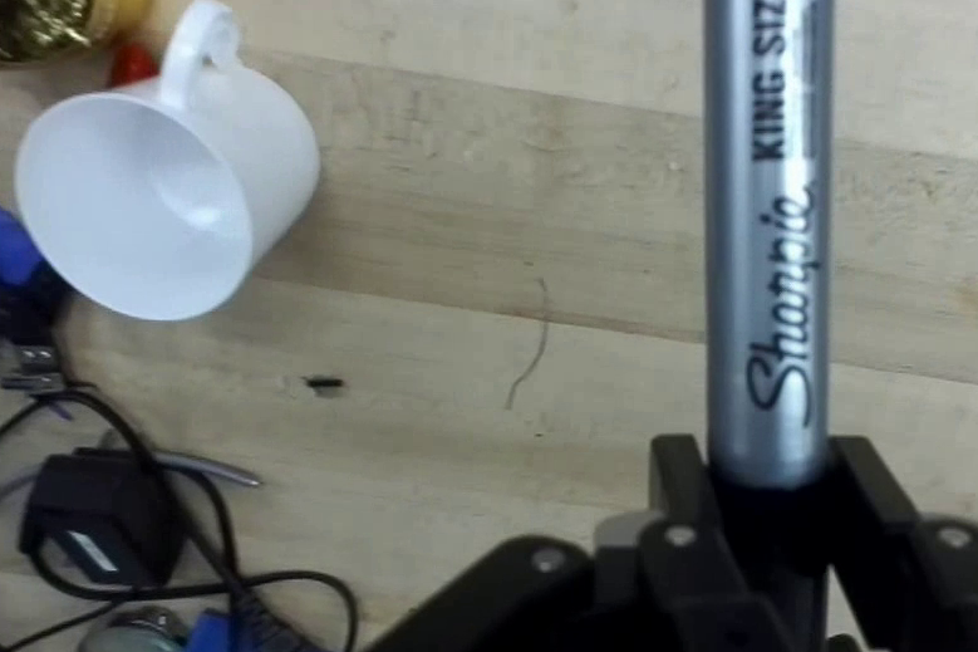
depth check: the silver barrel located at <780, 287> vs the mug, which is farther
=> the mug
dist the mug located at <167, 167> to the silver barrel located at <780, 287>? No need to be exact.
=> 276 millimeters
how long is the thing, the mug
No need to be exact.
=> 99 millimeters
